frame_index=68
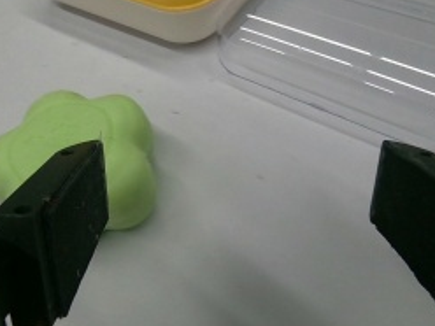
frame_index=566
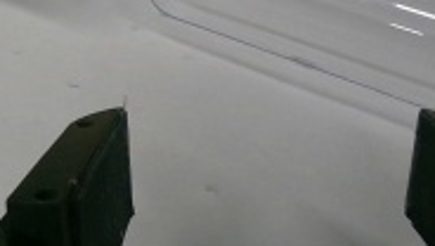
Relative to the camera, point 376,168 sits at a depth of 128 millimeters.
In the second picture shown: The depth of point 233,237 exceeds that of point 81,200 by 50 millimeters.
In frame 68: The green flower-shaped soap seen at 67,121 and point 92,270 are 57 millimeters apart.
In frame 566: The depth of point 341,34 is 154 millimeters.
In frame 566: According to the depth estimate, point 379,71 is 144 millimeters from the camera.
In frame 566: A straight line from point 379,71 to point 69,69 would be 91 millimeters long.
